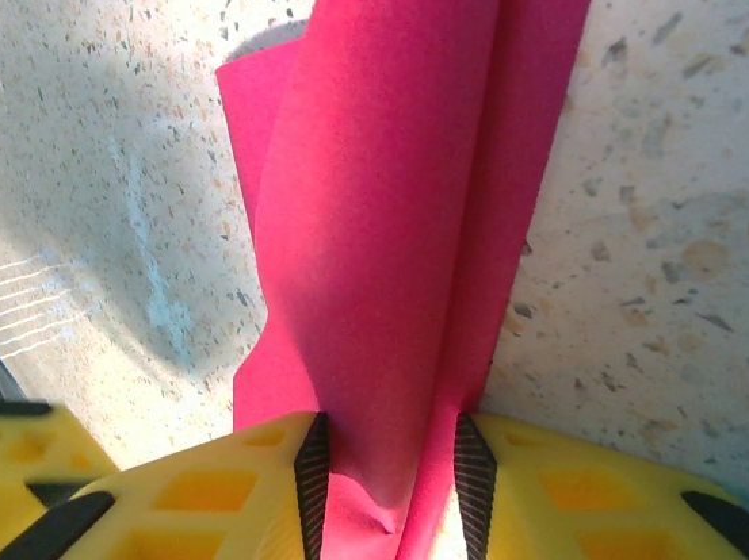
Give me the in-plane correction for aiming the gripper at the paper @ column 392, row 133. Reply in plain English. -> The move is 0.1 cm left and 5.5 cm up.
camera to the paper @ column 392, row 133 distance pls
Reply in plain English. -> It's 6.5 cm away.
